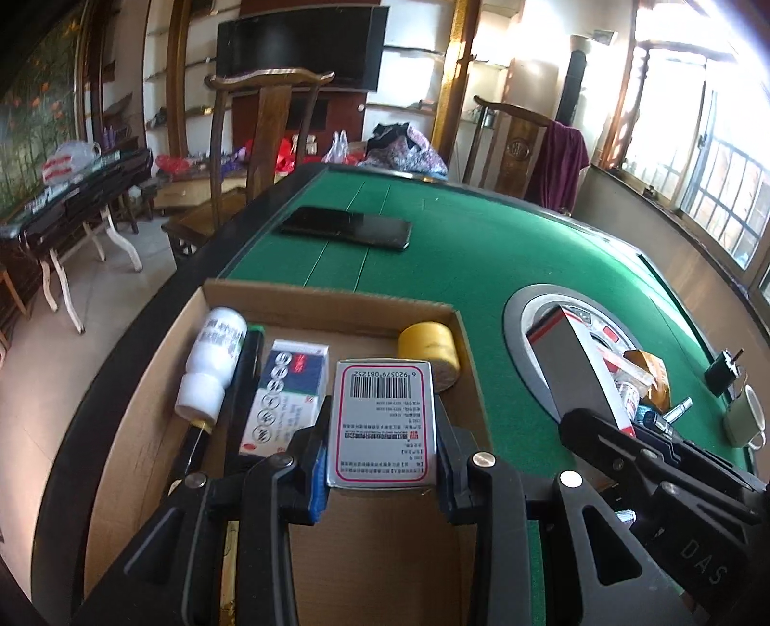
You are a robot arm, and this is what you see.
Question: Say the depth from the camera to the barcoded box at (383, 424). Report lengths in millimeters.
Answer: 85 mm

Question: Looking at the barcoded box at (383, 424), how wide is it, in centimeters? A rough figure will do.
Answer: 3 cm

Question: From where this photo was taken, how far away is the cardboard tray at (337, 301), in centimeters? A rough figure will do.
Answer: 21 cm

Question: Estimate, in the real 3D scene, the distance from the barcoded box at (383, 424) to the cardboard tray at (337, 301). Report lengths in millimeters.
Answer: 133 mm

